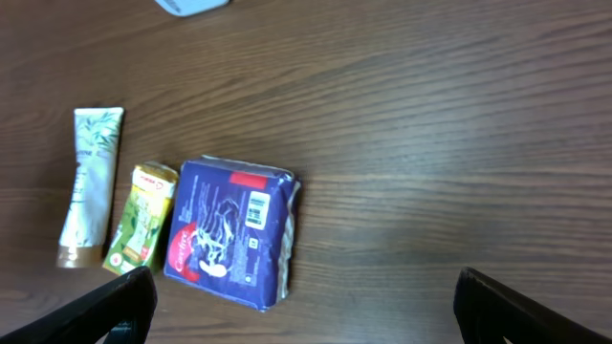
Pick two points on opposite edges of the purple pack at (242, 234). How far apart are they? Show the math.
Real span ≈ 12.7 cm
Opposite edges: (171, 223), (292, 242)
Span in pixels = √((292 − 171)² + (242 − 223)²) = 122 px
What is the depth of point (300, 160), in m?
0.334
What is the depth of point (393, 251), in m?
0.297
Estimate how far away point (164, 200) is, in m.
0.341
